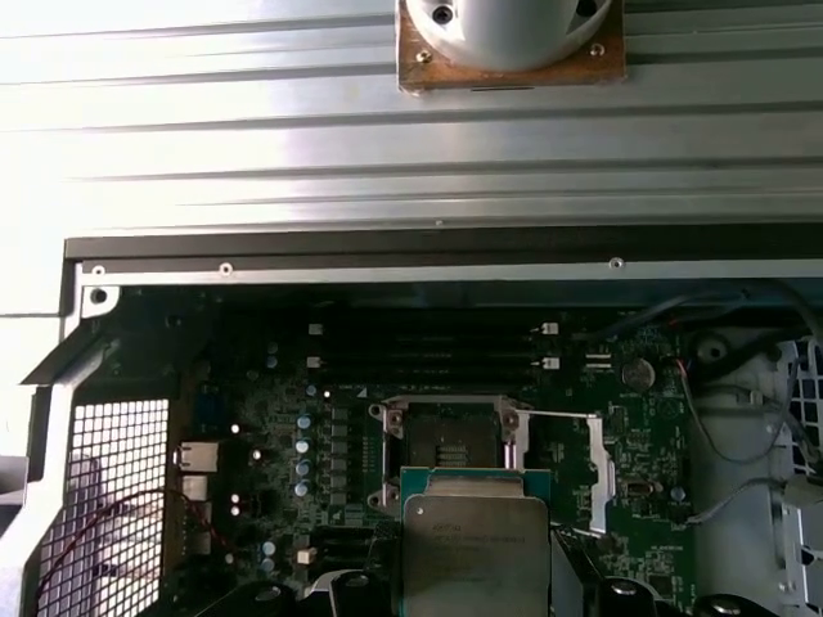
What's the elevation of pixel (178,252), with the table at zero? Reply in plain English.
It's 167 mm up.
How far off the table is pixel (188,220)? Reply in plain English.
It's 0 mm up.
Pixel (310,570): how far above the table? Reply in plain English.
It's 29 mm up.
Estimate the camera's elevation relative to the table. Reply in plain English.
The camera is at 342 mm.
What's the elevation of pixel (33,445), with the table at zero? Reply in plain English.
It's 149 mm up.
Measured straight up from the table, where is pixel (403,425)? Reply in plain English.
It's 20 mm up.
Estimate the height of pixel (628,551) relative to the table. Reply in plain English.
Its height is 16 mm.
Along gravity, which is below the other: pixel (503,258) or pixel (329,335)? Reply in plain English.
It's pixel (329,335).
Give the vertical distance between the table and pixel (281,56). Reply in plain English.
Its height is 0 mm.
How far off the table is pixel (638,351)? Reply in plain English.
Its height is 18 mm.
